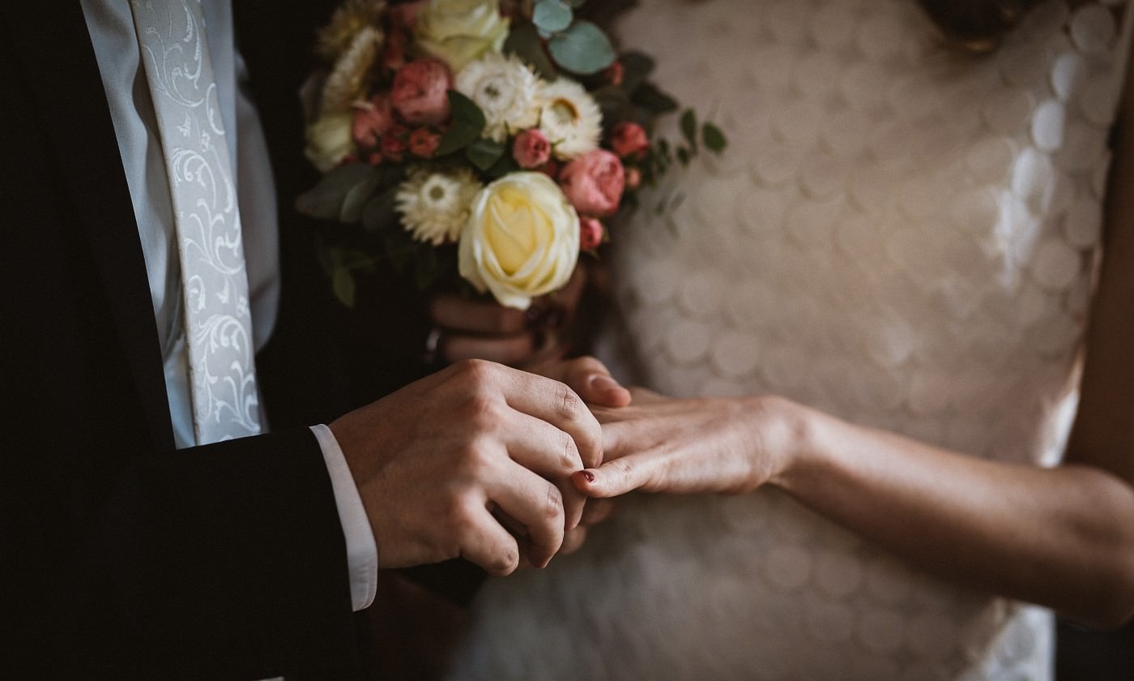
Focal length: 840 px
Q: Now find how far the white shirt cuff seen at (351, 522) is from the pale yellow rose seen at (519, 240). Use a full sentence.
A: The estimated distance from the white shirt cuff seen at (351, 522) to the pale yellow rose seen at (519, 240) is 18.2 cm.
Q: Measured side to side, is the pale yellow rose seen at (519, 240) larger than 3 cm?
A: Yes.
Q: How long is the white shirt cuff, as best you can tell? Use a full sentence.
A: The longest side of the white shirt cuff is approximately 8.4 cm.
